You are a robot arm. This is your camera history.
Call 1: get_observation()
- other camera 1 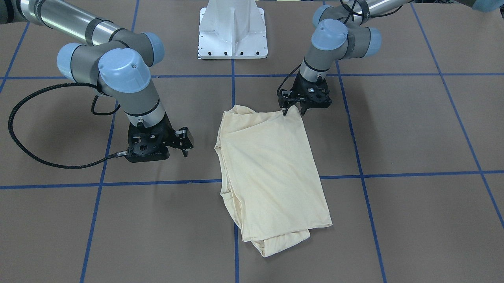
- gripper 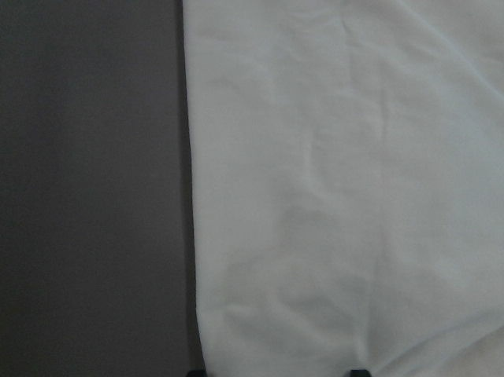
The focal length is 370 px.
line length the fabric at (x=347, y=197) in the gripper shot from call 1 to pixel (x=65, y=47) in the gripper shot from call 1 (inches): 6.0
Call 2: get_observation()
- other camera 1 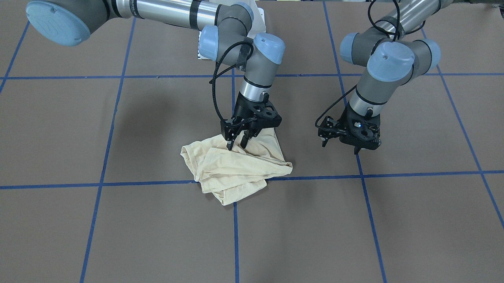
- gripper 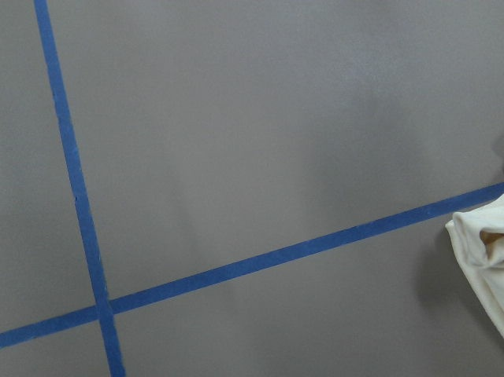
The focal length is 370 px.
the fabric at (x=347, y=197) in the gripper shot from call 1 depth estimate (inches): 7.2
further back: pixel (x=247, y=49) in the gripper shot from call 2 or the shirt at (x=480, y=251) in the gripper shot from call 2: pixel (x=247, y=49) in the gripper shot from call 2
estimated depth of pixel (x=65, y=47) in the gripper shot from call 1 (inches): 6.8
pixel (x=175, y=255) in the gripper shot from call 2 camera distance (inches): 10.1
